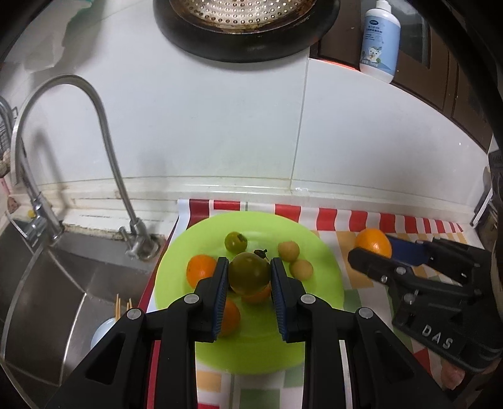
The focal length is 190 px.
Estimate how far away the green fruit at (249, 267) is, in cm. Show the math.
True size ≈ 2.6 cm
Edges: (249, 252), (249, 295)
Size in the image = 295 − 252 = 43 px
Distance from the camera = focal length × true size / size in the image = 190 × 2.6 / 43 = 11.5 cm
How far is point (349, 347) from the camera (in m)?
0.06
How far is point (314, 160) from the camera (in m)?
0.27
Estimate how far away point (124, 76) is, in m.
0.18
